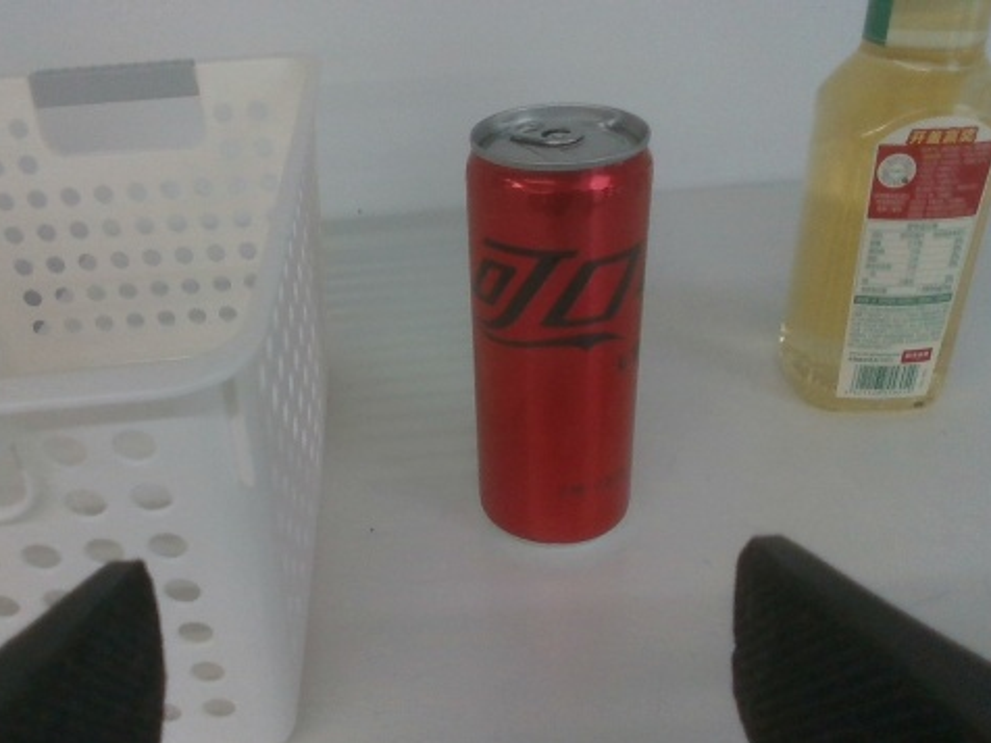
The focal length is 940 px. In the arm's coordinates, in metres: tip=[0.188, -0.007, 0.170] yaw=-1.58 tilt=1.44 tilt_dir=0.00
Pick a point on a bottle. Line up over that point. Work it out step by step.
Bottle: at (910, 136)
Where the gripper would land: below the picture
Error right in the picture ~ 0.165 m
Error up in the picture ~ 0.236 m
Picture right, in the arm's axes = (cos(yaw), sin(yaw)) = (cos(-1.58), sin(-1.58)) = (-0.009, -1.000)
Picture up, in the arm's axes = (-sin(yaw), cos(yaw)) = (1.000, -0.009)
Move = error right * picture right + error up * picture up = 0.165 * (-0.009, -1.000) + 0.236 * (1.000, -0.009) = (0.235, -0.167) m
Goal = tip + move = (0.188, -0.007) + (0.235, -0.167) = (0.423, -0.174) m
Length of the move = sqrt(0.235**2 + (-0.167)**2) = 0.288 m
Lined up already (within 0.02 m)? 0.288 >= 0.02, so no
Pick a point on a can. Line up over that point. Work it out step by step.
Can: at (558, 163)
Where the gripper would land: below the picture
Error right in the picture ~ 0.033 m
Error up in the picture ~ 0.163 m
Picture right, in the arm's axes = (cos(yaw), sin(yaw)) = (cos(-1.58), sin(-1.58)) = (-0.009, -1.000)
Picture up, in the arm's axes = (-sin(yaw), cos(yaw)) = (1.000, -0.009)
Move = error right * picture right + error up * picture up = 0.033 * (-0.009, -1.000) + 0.163 * (1.000, -0.009) = (0.163, -0.034) m
Goal = tip + move = (0.188, -0.007) + (0.163, -0.034) = (0.351, -0.041) m
Length of the move = sqrt(0.163**2 + (-0.034)**2) = 0.167 m
Lined up already (within 0.02 m)? 0.167 >= 0.02, so no
